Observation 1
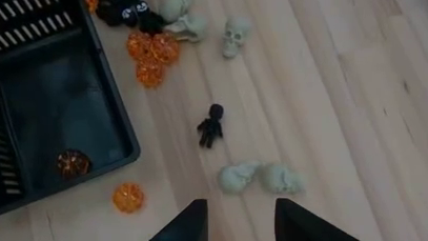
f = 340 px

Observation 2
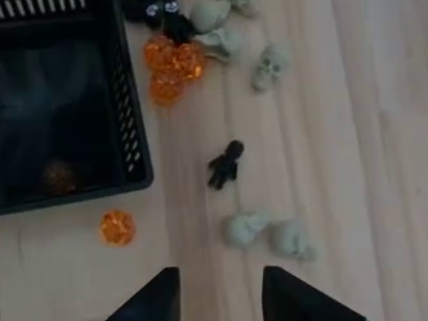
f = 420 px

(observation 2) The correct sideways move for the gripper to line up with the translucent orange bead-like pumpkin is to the left.
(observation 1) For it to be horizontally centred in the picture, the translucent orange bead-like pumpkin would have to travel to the right.
